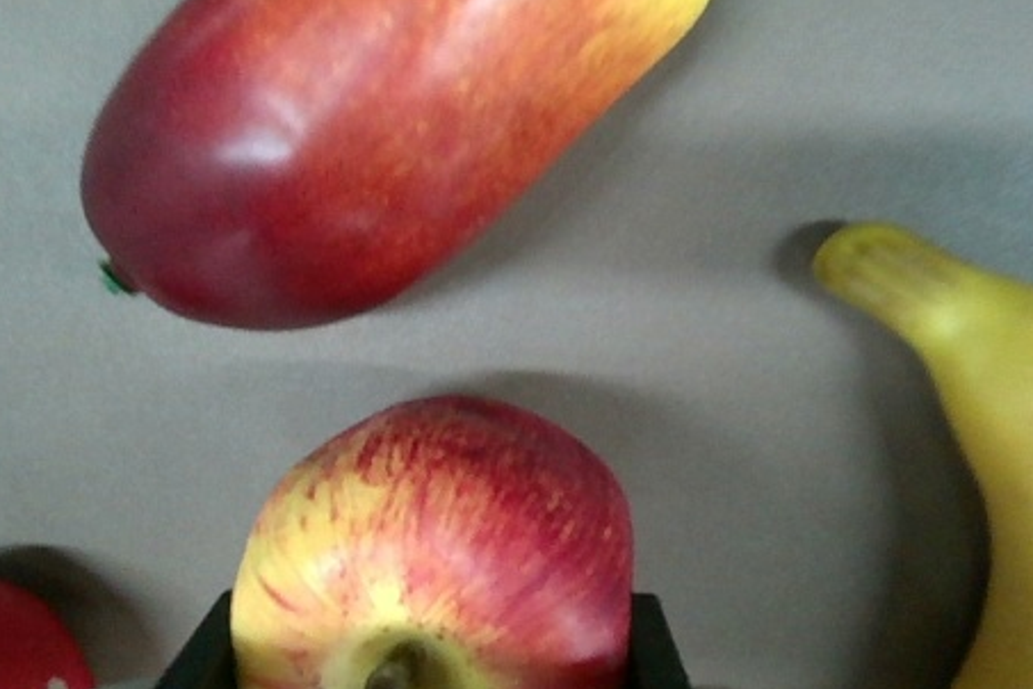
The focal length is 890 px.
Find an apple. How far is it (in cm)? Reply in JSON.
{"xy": [432, 594], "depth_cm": 12.2}
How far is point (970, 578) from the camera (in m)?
0.194
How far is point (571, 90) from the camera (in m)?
0.144
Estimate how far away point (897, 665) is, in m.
0.198
